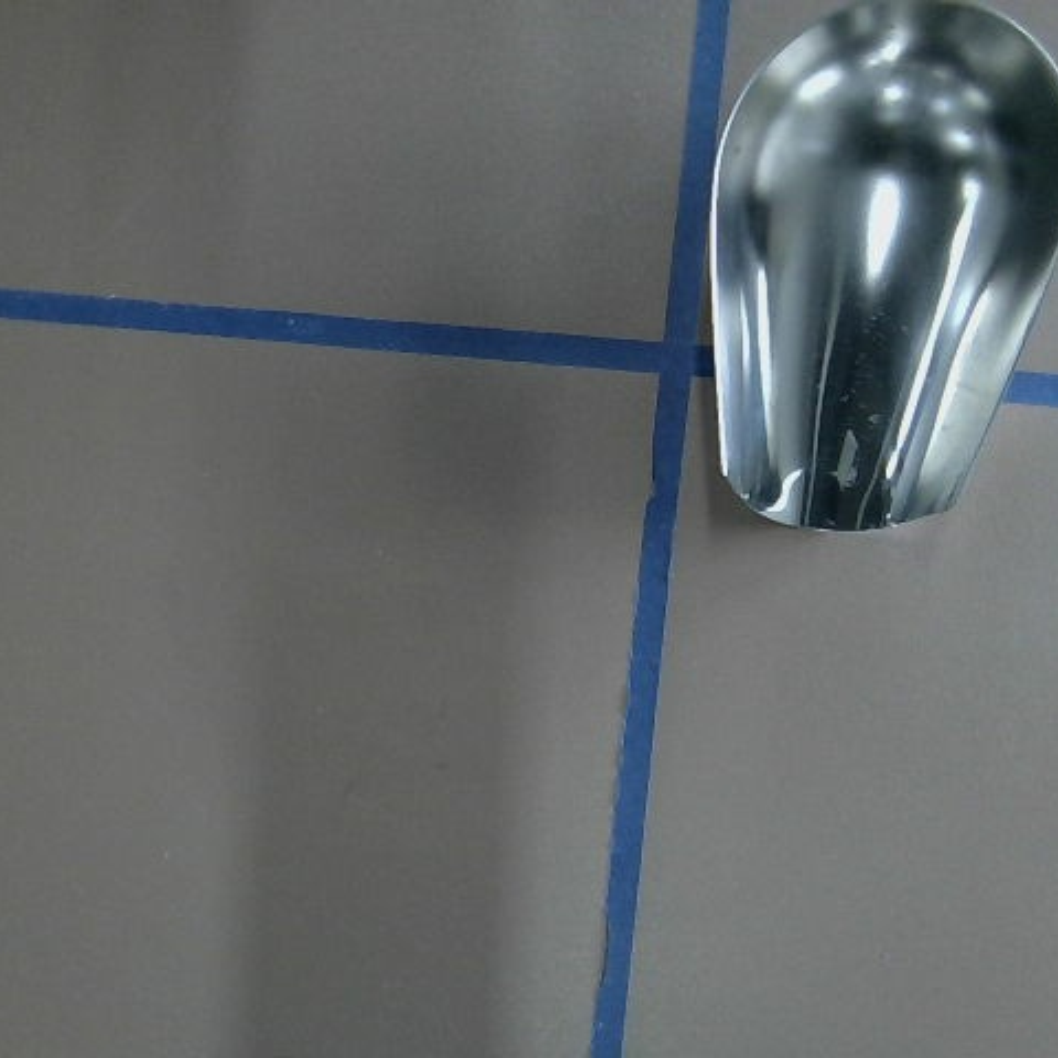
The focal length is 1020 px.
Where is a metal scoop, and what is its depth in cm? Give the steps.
Pixel: (900, 159)
Endpoints: (713, 248), (1046, 281)
Apparent size = sqrt((1046 - 713)^2 + (281 - 248)^2) = 335 px
Actual size: about 9.4 cm
Distance from the camera = focal length * actual size / apparent size = 1020 * 9.4 / 335 = 28.6 cm
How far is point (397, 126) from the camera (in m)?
0.33
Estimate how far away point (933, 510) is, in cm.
30.5
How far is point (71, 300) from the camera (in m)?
0.34
